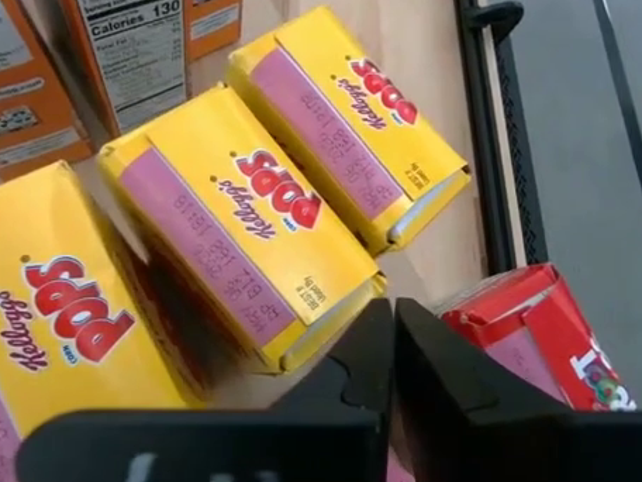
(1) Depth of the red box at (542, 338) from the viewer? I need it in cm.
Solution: approx. 12.2 cm
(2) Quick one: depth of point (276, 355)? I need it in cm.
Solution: approx. 10.9 cm
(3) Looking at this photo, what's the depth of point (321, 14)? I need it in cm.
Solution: approx. 13.3 cm
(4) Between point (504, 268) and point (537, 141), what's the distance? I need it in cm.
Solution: approx. 137.2 cm
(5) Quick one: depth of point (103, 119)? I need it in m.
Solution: approx. 0.223 m
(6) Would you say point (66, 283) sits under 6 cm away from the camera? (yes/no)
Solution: no
